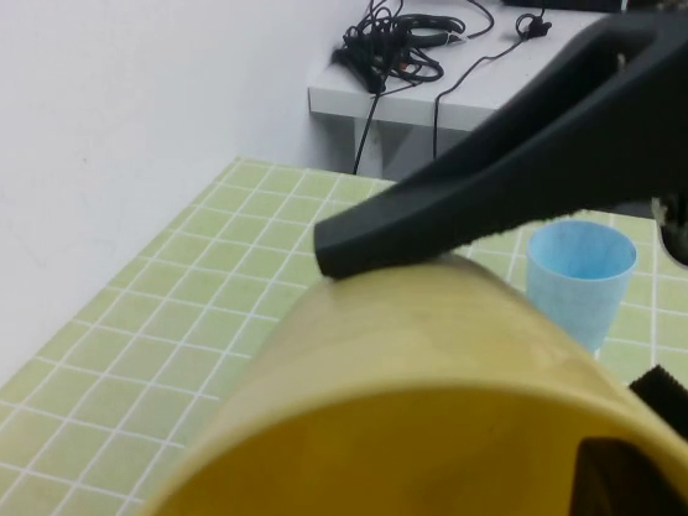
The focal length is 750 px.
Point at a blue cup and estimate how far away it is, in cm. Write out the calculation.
Location: (582, 260)
Edge pixels: (529, 260), (622, 298)
Apparent span = √((622 − 529)² + (298 − 260)²) = 100 px
True span ≈ 7.4 cm
Distance from the camera = focal length × true span / apparent span = 750 × 7.4 / 100 = 55.5 cm
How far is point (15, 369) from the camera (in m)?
0.609
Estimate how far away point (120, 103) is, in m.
0.664
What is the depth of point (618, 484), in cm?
9.8
